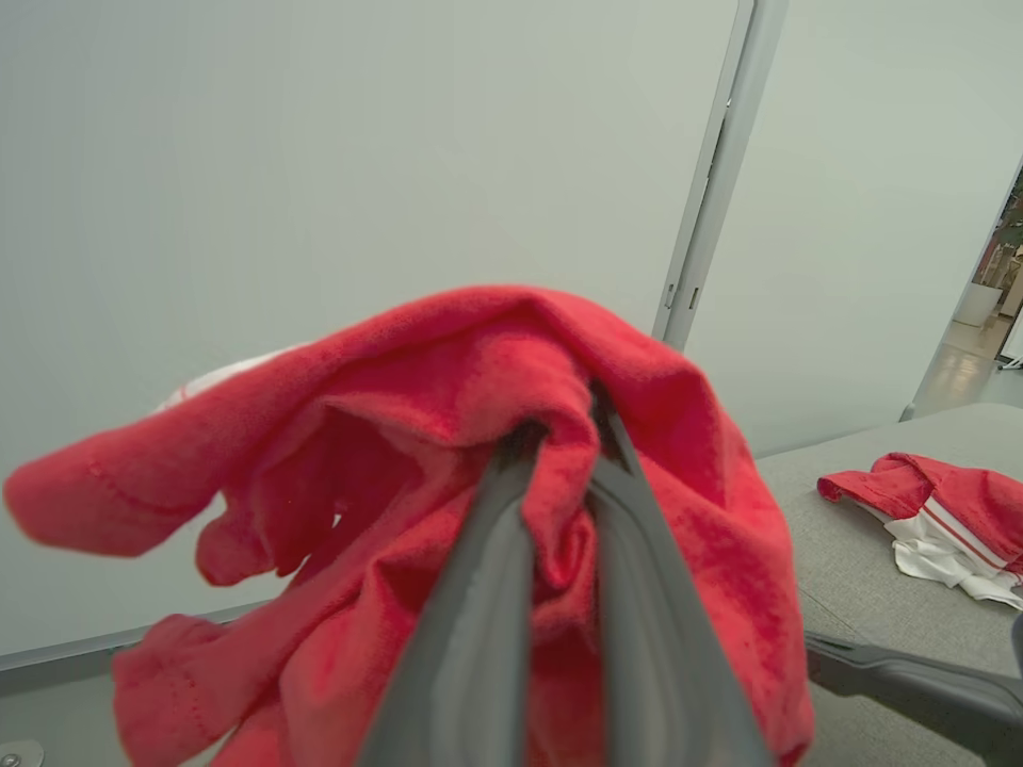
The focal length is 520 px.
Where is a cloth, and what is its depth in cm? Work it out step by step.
Position in the image: (986, 534)
Edges: (934, 580), (973, 467)
Span in the image = √((973 - 934)² + (580 - 467)²) = 120 px
Physical span ≈ 10.5 cm
Distance from the camera = focal length × physical span / span in the image = 520 × 10.5 / 120 = 45.5 cm
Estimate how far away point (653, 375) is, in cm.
9.0
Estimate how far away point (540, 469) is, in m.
0.077
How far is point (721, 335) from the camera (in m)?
0.871
